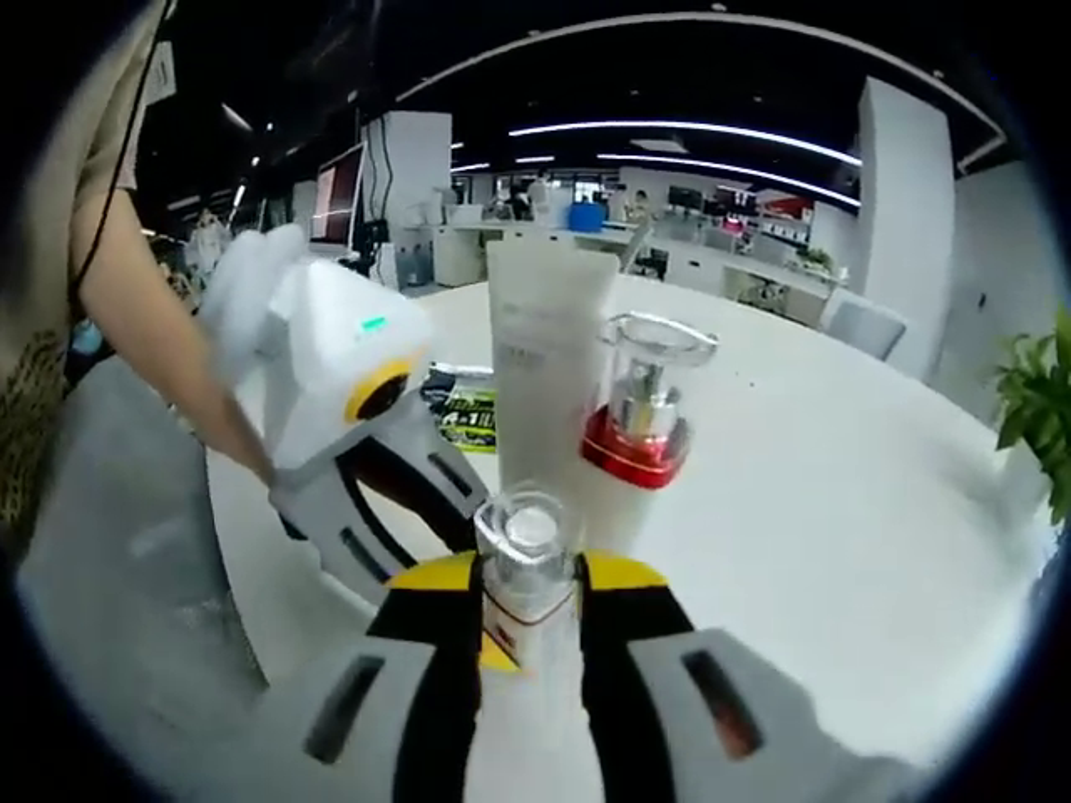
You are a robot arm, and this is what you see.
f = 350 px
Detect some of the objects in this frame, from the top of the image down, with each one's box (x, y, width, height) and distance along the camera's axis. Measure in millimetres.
1. computer monitor: [310, 144, 55, 104]; 589 mm
2. computer monitor: [668, 186, 35, 25]; 4102 mm
3. computer monitor: [715, 186, 43, 30]; 3607 mm
4. computer monitor: [703, 197, 25, 20]; 3893 mm
5. white office chair: [619, 217, 34, 56]; 2025 mm
6. white squeeze tube: [489, 238, 130, 272]; 130 mm

